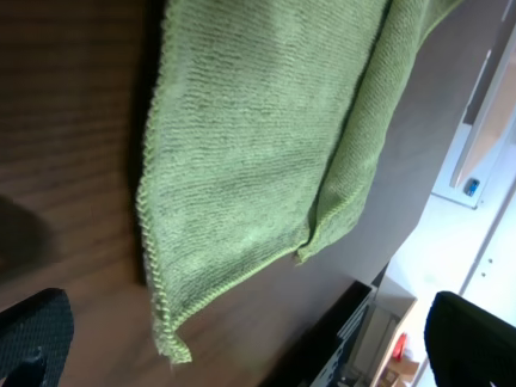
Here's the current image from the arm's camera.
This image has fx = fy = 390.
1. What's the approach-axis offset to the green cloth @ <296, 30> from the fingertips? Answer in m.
0.093
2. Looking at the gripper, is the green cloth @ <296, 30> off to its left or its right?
right
